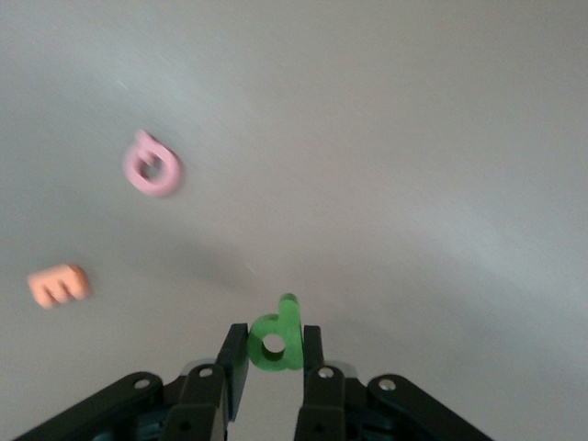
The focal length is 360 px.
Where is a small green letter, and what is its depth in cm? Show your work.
Pixel: (282, 323)
Edge pixels: (249, 334), (300, 331)
Size in the image = sqrt((300 - 249)^2 + (334 - 331)^2) = 51 px
Physical size: about 2.2 cm
Depth = focal length * physical size / size in the image = 360 * 2.2 / 51 = 15.5 cm
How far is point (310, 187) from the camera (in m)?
0.238
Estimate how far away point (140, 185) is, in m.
0.231
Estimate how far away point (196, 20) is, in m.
0.227
